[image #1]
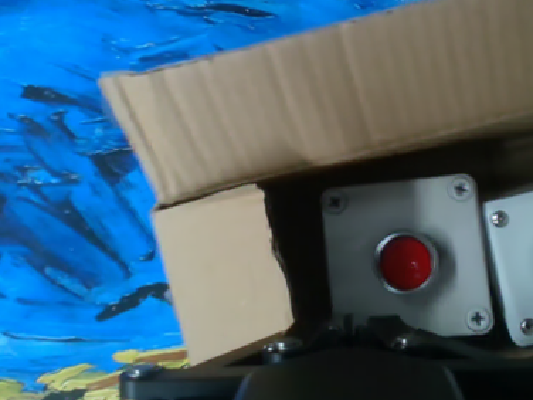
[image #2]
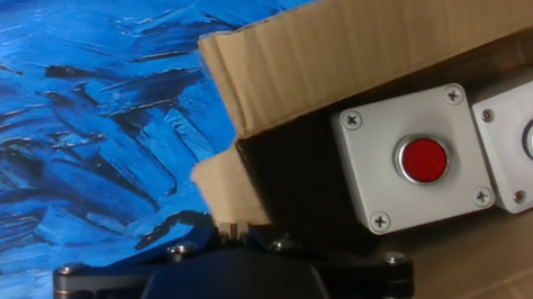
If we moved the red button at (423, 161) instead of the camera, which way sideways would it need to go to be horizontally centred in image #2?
left
